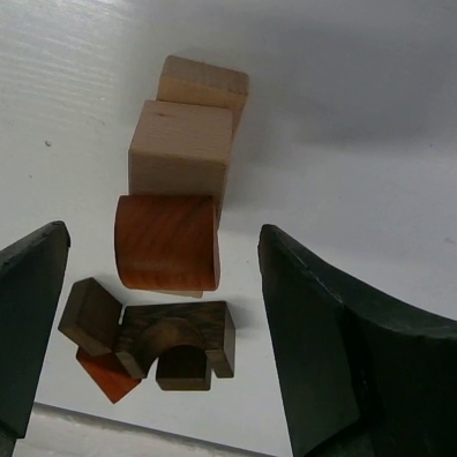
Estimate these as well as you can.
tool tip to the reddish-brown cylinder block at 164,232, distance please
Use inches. 0.6 in.
